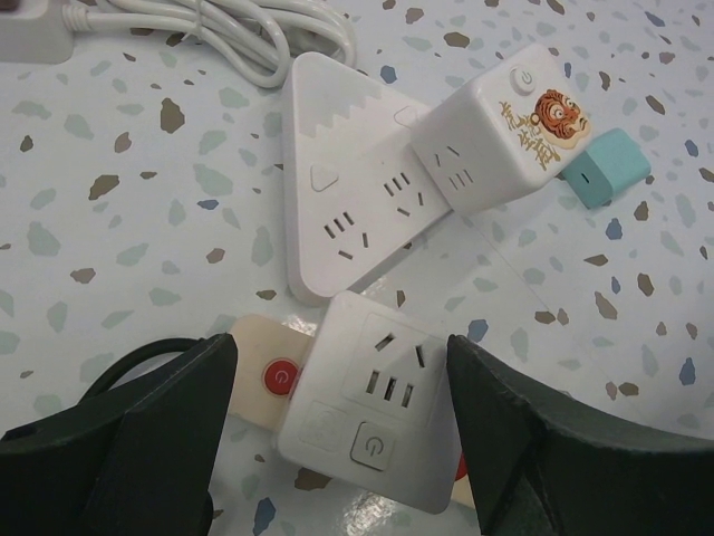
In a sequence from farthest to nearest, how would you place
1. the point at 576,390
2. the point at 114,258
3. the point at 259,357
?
the point at 576,390 > the point at 114,258 > the point at 259,357

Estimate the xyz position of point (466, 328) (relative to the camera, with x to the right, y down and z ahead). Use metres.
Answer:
(0.060, 0.034, 0.256)

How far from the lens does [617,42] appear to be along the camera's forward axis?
37.1cm

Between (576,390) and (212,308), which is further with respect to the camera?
(576,390)

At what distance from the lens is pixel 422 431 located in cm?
14.2

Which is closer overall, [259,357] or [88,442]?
[88,442]

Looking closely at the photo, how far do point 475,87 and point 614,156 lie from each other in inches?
6.27

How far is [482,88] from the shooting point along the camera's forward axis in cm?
18.3

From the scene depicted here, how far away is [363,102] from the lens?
240 mm

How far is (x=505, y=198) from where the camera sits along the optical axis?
0.204 metres

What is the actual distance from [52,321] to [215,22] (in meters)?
0.193

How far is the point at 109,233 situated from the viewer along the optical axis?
23.1 centimetres

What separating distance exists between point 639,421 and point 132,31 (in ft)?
1.305

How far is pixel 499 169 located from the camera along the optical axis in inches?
7.61

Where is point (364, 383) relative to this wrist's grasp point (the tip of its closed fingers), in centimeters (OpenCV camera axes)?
(0.8, 1.3, -0.4)

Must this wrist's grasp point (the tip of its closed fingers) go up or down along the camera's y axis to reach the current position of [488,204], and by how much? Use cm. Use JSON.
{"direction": "up", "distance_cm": 5.7}

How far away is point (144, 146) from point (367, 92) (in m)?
0.133

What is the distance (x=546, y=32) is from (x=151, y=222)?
33.9cm

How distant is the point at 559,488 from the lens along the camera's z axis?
6.7 cm

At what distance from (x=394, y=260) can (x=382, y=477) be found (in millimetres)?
145

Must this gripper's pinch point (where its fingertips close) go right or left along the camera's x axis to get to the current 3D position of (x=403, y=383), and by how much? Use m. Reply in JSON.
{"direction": "right", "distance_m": 0.021}

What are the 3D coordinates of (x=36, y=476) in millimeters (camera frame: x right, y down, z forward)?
(-42, 26, 56)

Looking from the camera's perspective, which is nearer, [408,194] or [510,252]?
[408,194]

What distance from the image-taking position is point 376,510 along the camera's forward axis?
0.703 ft

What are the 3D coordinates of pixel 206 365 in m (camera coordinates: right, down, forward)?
(-0.043, 0.026, 0.119)

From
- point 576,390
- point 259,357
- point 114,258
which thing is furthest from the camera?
point 576,390

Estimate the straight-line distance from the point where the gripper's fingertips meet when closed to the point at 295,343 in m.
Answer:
0.062
